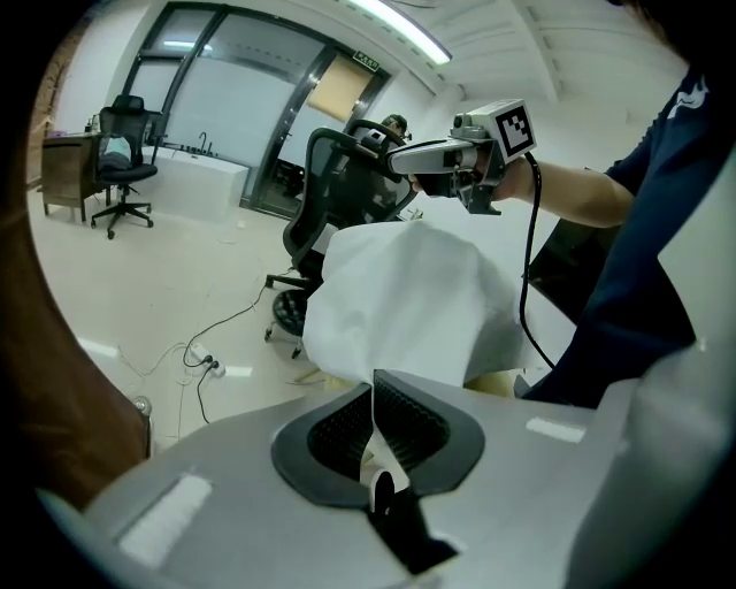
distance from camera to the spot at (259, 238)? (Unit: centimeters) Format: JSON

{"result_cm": 160.9}

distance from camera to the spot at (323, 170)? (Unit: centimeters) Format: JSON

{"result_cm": 65.0}

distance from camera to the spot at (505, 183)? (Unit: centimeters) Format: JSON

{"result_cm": 18.9}

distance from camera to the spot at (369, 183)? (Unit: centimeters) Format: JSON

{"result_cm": 66.5}

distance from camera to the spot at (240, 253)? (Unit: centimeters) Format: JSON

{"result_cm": 128.9}

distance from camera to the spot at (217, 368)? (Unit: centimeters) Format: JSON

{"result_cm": 59.8}

